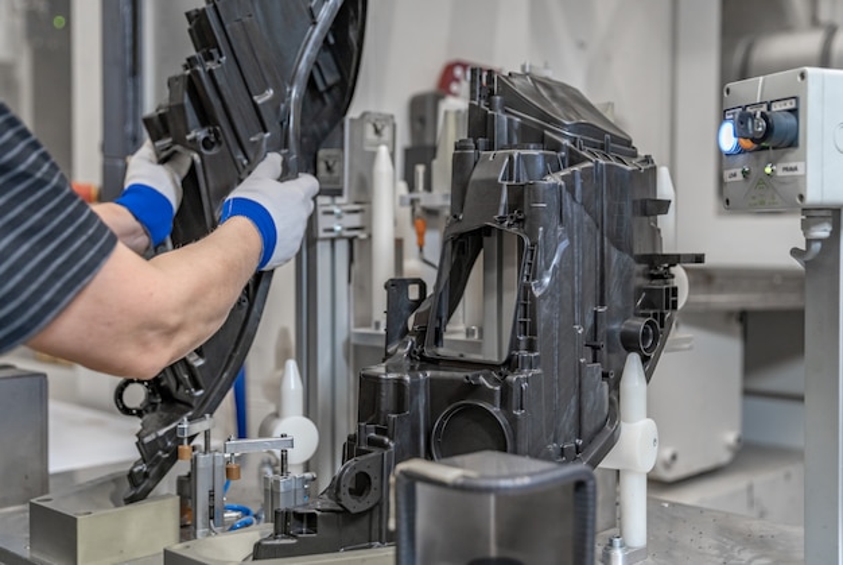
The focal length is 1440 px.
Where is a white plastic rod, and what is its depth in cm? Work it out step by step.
Position in the image: (633, 476)
Opposite edges: (633, 353), (633, 546)
Span in pixels = 546 - 353 = 193 px
True span ≈ 18.3 cm
Depth = focal length · true span / span in pixels = 1440 · 18.3 / 193 = 136.5 cm
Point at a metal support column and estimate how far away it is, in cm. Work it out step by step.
Position in the image: (326, 347)
Opposite edges: (323, 239), (326, 484)
Span in pixels = √((326 - 323)² + (484 - 239)²) = 245 px
True span ≈ 28.7 cm
Depth = focal length · true span / span in pixels = 1440 · 28.7 / 245 = 168.7 cm
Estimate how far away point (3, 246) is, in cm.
113.7
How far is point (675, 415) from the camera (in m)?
2.195
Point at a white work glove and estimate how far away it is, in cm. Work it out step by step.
Position in the image: (274, 209)
Opposite edges: (265, 157), (282, 263)
Span in pixels = √((282 - 265)² + (263 - 157)²) = 107 px
True span ≈ 10.8 cm
Depth = focal length · true span / span in pixels = 1440 · 10.8 / 107 = 145.3 cm
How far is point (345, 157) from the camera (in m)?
1.669
